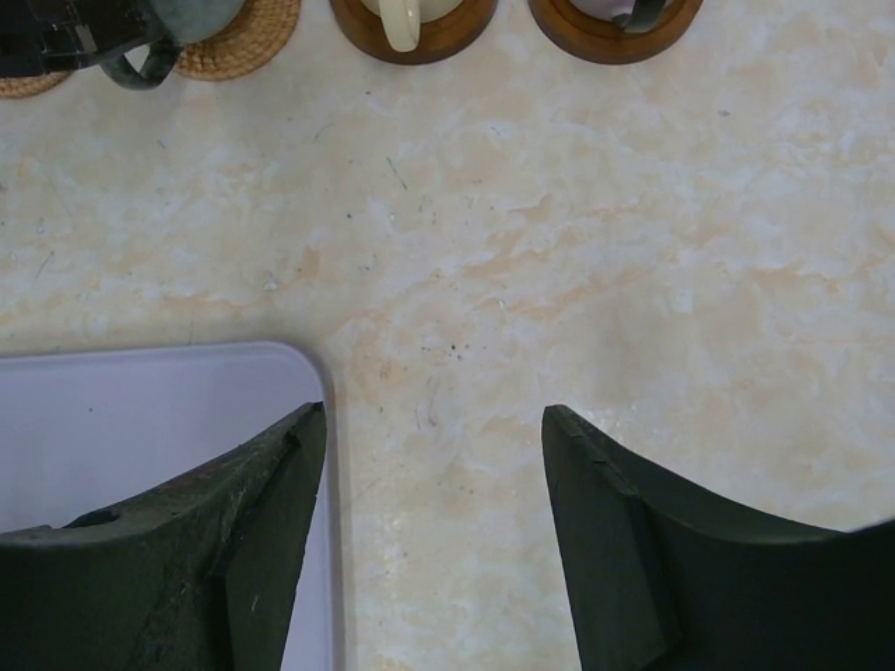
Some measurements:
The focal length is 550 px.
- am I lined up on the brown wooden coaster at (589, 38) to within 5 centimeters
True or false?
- False
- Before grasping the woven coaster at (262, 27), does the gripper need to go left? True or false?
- True
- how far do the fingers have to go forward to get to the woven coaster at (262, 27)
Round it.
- Around 30 centimeters
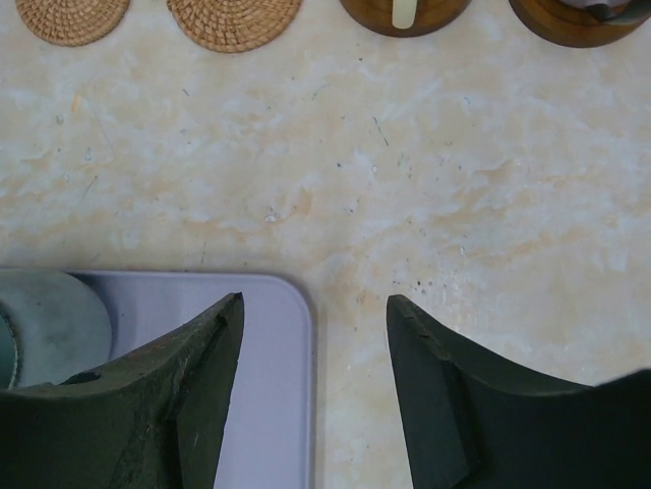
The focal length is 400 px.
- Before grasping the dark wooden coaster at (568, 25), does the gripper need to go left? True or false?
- False
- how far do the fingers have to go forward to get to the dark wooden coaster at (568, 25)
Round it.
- Around 21 centimeters
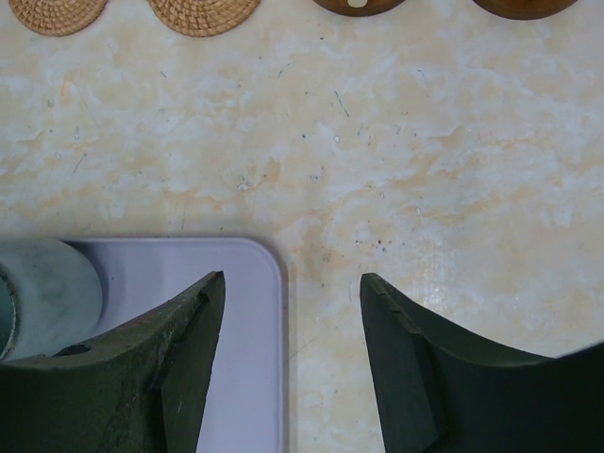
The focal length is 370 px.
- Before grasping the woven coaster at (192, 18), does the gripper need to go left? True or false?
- True
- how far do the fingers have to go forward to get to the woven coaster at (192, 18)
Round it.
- Around 25 centimeters
